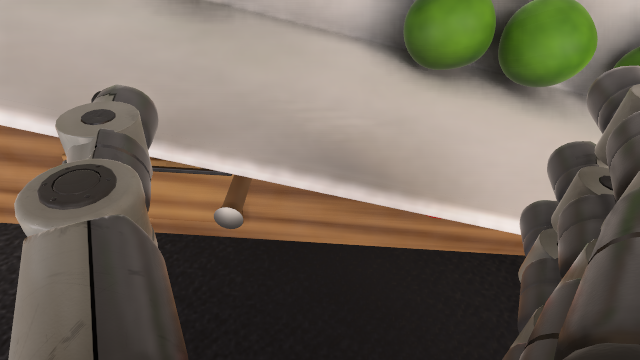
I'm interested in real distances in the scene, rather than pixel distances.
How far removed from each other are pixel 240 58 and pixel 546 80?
0.29 metres

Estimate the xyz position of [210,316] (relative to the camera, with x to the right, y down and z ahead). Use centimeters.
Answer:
(-28.6, 35.7, 100.7)

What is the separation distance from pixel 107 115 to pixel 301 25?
1.081 ft

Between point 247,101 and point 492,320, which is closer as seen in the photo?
point 247,101

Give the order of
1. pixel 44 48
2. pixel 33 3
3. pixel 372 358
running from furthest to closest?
pixel 372 358 → pixel 33 3 → pixel 44 48

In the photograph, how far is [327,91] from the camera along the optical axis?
308mm

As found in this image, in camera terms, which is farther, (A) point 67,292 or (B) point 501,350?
(B) point 501,350

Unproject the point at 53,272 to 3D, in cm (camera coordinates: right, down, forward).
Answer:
(-5.4, 1.9, 7.8)

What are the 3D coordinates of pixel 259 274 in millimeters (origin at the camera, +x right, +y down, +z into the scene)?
(-176, 275, 1119)

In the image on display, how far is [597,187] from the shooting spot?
0.404ft

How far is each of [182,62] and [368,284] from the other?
933 mm

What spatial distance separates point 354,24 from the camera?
0.42 m

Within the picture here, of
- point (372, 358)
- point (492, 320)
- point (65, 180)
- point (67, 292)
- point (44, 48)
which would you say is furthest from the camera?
point (492, 320)

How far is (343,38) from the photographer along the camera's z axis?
0.42 m

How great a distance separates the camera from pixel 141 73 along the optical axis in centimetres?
26.3

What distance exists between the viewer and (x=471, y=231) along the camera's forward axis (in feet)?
2.04

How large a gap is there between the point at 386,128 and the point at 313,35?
0.18 meters

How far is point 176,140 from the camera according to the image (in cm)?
21.5

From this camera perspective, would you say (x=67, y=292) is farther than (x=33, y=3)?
No

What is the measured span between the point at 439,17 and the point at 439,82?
0.06m

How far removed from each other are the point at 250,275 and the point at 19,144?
2.245 feet

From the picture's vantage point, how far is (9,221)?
66.7cm

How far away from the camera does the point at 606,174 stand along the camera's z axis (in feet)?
0.43
